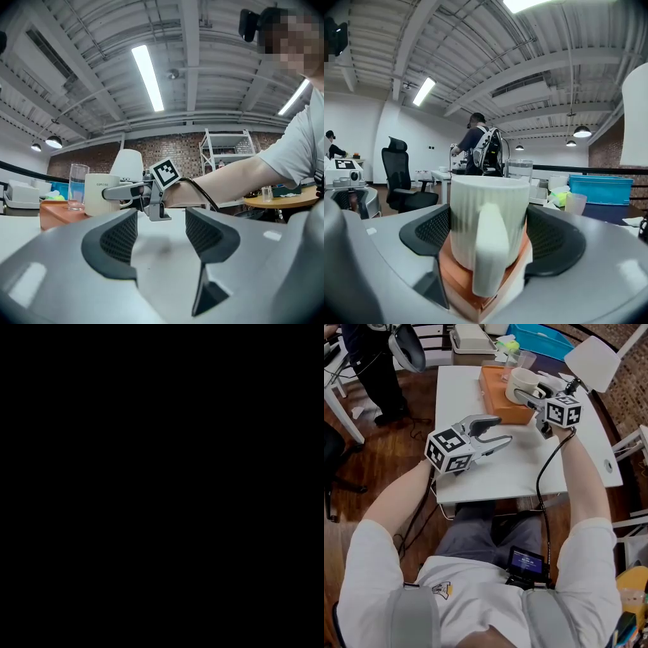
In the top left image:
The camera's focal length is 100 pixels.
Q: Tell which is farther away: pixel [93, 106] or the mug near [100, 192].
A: pixel [93, 106]
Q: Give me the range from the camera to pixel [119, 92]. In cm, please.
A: 184.5 centimeters
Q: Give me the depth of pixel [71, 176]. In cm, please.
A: 21.2 centimeters
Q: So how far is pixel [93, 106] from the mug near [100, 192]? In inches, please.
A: 121.2 inches
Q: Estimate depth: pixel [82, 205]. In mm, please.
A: 212 millimeters
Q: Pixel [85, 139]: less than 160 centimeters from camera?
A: no
